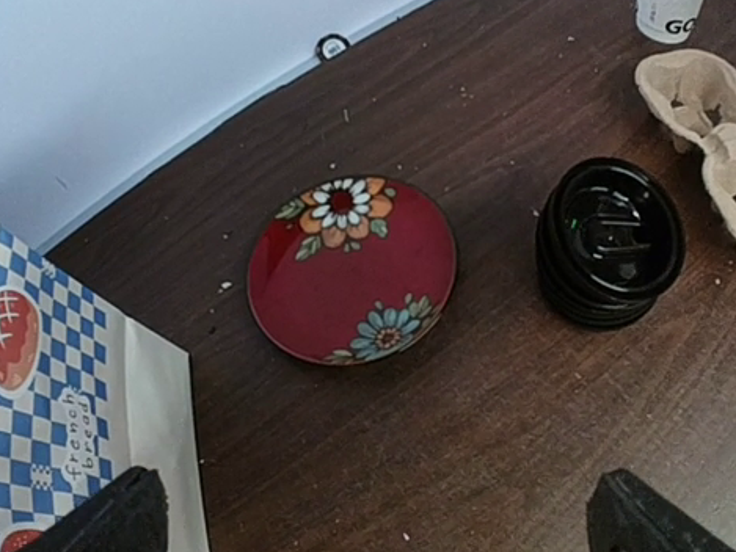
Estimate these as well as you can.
Tell the distance of the fingers tips to the red floral plate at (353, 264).
1. 56.4 centimeters
2. 105.1 centimeters
3. 30.3 centimeters

3

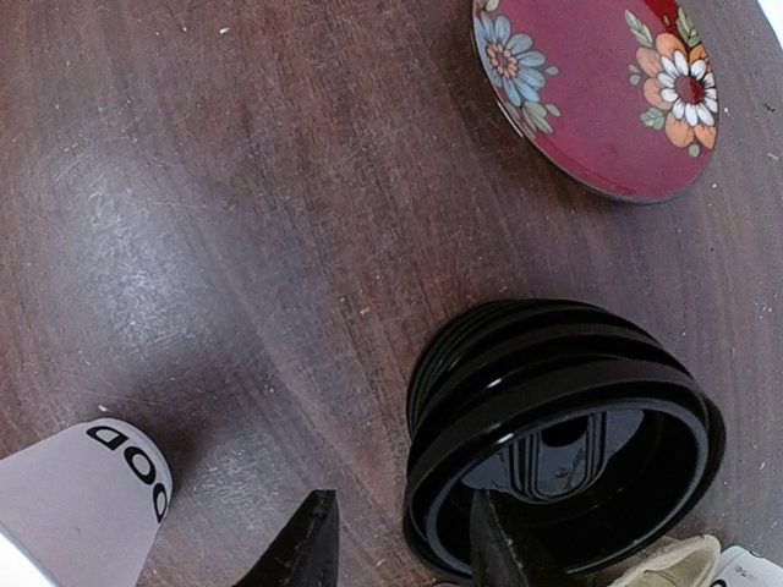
Tell the distance of the fingers tips to the lidless white paper cup at (86, 494).
1. 18.5 centimeters
2. 28.9 centimeters
3. 45.2 centimeters
4. 11.8 centimeters

4

